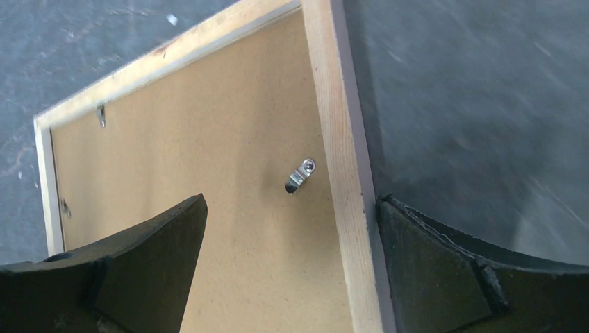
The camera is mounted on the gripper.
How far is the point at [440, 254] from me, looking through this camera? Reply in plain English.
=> The distance from the camera to the point at [440, 254] is 8 centimeters.
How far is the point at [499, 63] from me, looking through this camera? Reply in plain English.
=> The distance from the camera to the point at [499, 63] is 13 centimeters.
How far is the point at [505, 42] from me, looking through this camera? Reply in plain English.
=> The distance from the camera to the point at [505, 42] is 13 centimeters.
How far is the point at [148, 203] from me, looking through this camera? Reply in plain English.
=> The distance from the camera to the point at [148, 203] is 25 centimeters.
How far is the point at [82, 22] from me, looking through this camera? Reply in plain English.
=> The distance from the camera to the point at [82, 22] is 29 centimeters.
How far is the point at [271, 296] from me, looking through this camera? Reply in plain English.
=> The distance from the camera to the point at [271, 296] is 19 centimeters.
